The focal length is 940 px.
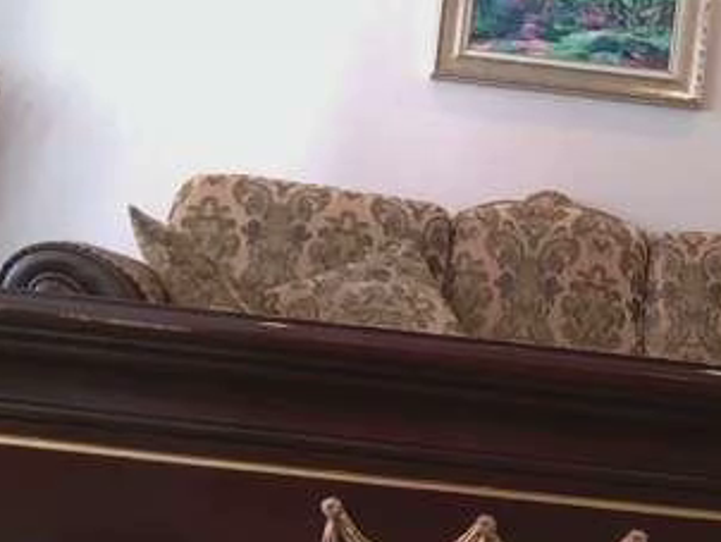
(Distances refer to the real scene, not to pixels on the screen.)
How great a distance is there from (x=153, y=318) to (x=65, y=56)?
2513 mm

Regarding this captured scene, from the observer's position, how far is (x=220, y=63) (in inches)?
114.61

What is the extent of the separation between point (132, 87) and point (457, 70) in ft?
3.150

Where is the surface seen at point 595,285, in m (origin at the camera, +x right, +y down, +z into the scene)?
(0.616, 0.036, 2.417)

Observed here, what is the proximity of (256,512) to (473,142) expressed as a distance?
7.367 feet

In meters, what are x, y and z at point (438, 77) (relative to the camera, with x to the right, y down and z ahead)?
(0.234, -0.567, 2.839)

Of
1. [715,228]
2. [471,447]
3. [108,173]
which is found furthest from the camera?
[108,173]

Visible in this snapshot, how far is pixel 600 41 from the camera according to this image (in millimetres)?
2793

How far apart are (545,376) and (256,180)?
2.016m

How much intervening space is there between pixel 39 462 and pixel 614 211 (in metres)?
2.295

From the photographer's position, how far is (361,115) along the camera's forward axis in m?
2.851

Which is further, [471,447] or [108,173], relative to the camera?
[108,173]

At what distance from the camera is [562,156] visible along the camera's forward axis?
109.32 inches

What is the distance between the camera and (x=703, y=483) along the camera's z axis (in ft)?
2.089

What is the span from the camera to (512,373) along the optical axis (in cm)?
63.3

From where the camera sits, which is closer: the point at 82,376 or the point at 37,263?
the point at 82,376

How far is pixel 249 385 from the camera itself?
67.1cm

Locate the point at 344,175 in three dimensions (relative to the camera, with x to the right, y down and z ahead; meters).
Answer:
(-0.040, -0.276, 2.831)

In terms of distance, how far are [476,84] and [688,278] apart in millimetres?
877

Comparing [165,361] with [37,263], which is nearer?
[165,361]

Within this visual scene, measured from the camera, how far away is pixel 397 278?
2334 millimetres

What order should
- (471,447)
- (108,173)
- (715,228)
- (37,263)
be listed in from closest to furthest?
(471,447)
(37,263)
(715,228)
(108,173)

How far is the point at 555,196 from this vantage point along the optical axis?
259.5 centimetres
